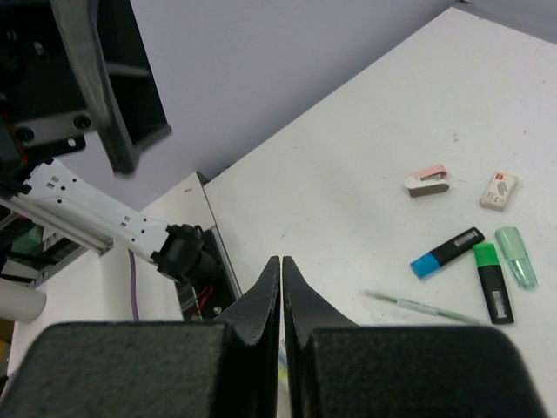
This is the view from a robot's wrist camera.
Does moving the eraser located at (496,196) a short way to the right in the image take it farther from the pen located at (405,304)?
Yes

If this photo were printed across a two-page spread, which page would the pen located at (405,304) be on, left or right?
Right

